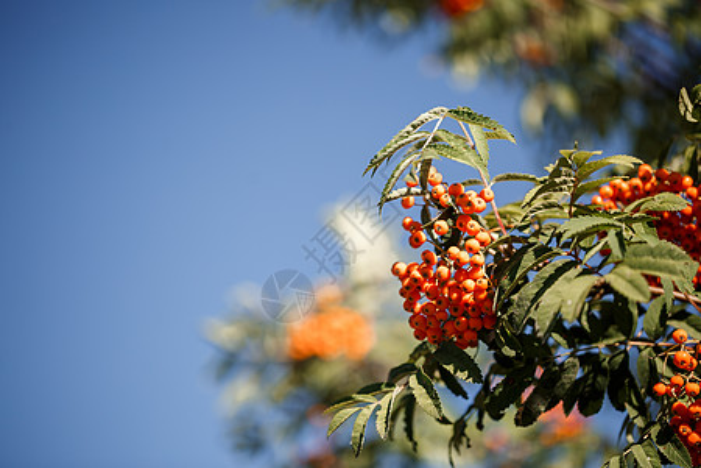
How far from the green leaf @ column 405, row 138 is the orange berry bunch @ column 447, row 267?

Roughly 8.0 centimeters.

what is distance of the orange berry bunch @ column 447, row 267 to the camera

47.7 centimeters from the camera.

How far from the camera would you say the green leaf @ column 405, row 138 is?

I'd say 47.4 centimeters.

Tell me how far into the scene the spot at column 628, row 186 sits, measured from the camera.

Depth: 52.4 centimeters.

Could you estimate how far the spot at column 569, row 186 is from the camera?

Close to 49.6 centimeters.

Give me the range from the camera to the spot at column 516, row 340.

About 46.1 centimeters from the camera.

